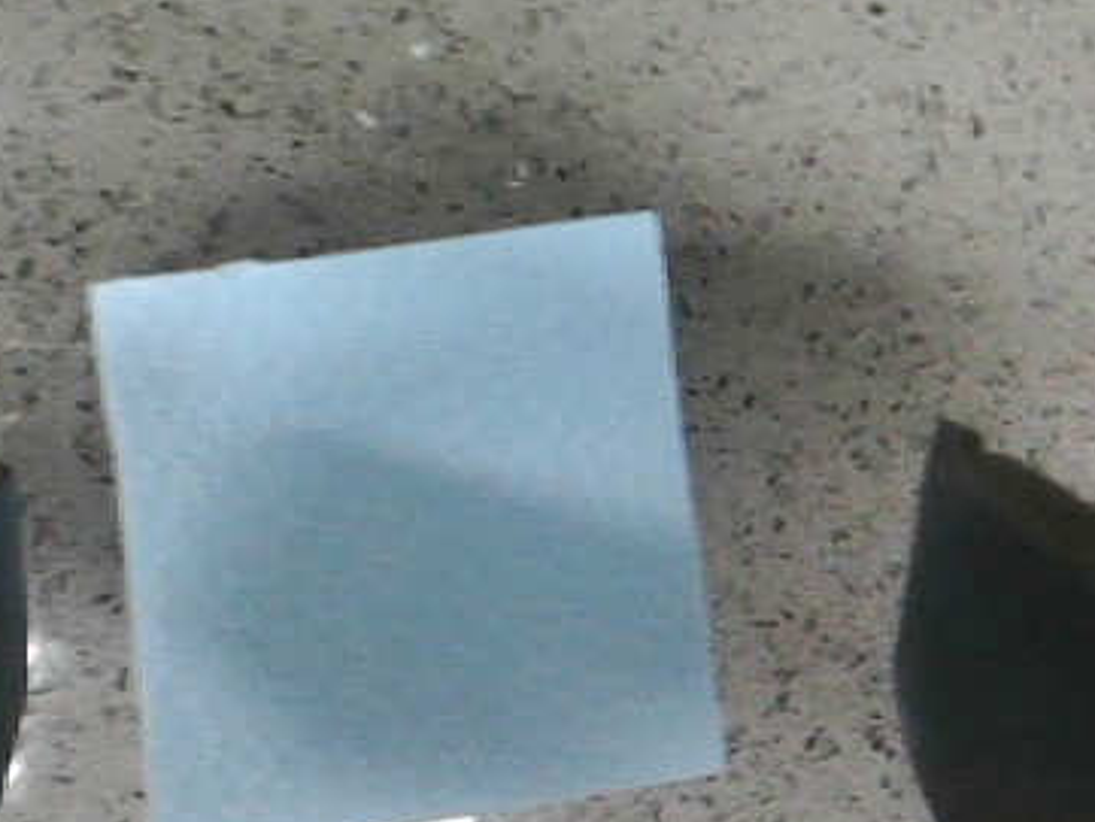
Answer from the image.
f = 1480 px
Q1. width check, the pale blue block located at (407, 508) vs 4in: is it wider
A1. No

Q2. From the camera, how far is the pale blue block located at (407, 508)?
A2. Close to 15.3cm.

